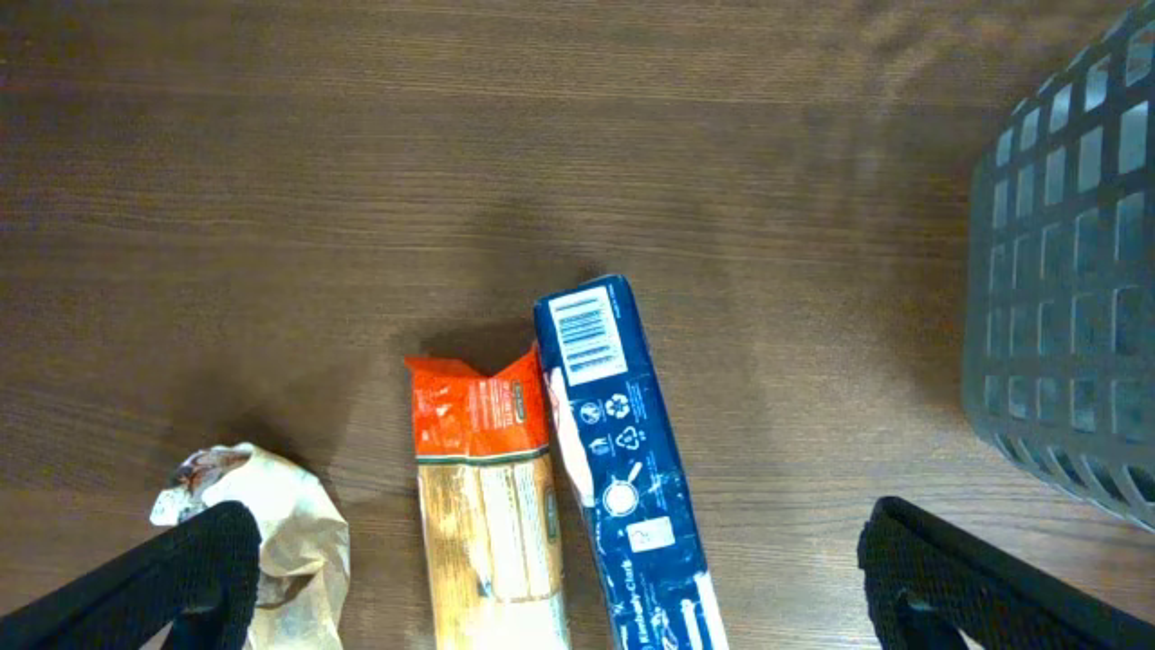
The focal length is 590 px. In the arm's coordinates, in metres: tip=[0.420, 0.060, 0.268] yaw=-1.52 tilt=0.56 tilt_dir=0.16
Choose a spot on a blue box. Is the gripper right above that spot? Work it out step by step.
Blue box: pixel (610, 421)
Spot straight below the gripper: (605, 432)
Gap right in the image ≈ 0.003 m
Gap up in the image ≈ 0.006 m
Image right, in the arm's axes = (cos(yaw), sin(yaw)) = (cos(-1.52), sin(-1.52)) = (0.051, -0.999)
Image up, in the arm's axes = (-sin(yaw), cos(yaw)) = (0.999, 0.051)
Move = gap right × image right + gap up × image up = 0.003 × (0.051, -0.999) + 0.006 × (0.999, 0.051) = (0.006, -0.003) m
New position = tip + move = (0.420, 0.060) + (0.006, -0.003) = (0.426, 0.057) m
Length of the move = √(0.006² + (-0.003)²) = 0.007 m
Lined up (within 0.02 m)? 0.007 < 0.02, so yes
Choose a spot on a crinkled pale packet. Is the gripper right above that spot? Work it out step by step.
Crinkled pale packet: pixel (246, 475)
Spot straight below the gripper: (605, 432)
Gap right in the image ≈ -0.202 m
Gap up in the image ≈ -0.028 m
Image right, in the arm's axes = (cos(yaw), sin(yaw)) = (cos(-1.52), sin(-1.52)) = (0.051, -0.999)
Image up, in the arm's axes = (-sin(yaw), cos(yaw)) = (0.999, 0.051)
Move = gap right × image right + gap up × image up = -0.202 × (0.051, -0.999) + (-0.028) × (0.999, 0.051) = (-0.038, 0.200) m
New position = tip + move = (0.420, 0.060) + (-0.038, 0.200) = (0.382, 0.260) m
Length of the move = √((-0.038)² + 0.200²) = 0.204 m
Lined up (within 0.02 m)? 0.204 ≥ 0.02, so no
